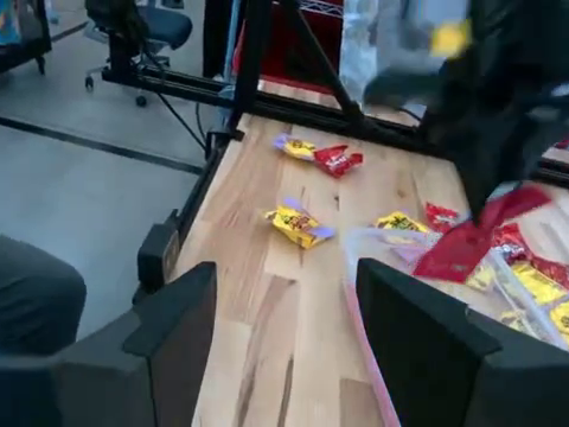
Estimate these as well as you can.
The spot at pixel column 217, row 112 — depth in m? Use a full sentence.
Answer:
In camera coordinates, the spot at pixel column 217, row 112 has a depth of 0.716 m.
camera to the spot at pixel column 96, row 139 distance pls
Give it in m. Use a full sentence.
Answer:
The camera's distance to the spot at pixel column 96, row 139 comes out to 1.935 m.
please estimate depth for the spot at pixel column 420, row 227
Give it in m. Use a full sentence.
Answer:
Along the camera's viewing axis, the spot at pixel column 420, row 227 is 0.544 m out.
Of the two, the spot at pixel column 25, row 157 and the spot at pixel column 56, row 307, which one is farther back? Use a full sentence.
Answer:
Comparing the spot at pixel column 25, row 157 with the spot at pixel column 56, row 307, the object at greater depth is the spot at pixel column 25, row 157.
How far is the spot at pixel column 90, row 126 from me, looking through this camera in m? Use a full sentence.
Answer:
Looking through the camera, the spot at pixel column 90, row 126 is about 2.023 m away.
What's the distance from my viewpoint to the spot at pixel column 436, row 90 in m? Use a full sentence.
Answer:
The spot at pixel column 436, row 90 appears at a camera distance of 0.252 m.
